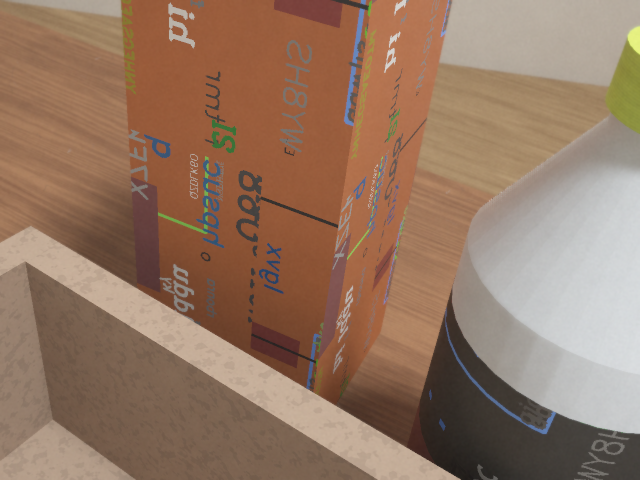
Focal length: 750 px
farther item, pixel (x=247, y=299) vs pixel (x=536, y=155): Pixel (x=536, y=155)
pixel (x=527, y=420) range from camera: 16.4 cm
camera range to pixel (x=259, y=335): 23.9 cm
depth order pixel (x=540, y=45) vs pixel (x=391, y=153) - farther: Pixel (x=540, y=45)
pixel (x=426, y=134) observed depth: 206.4 cm
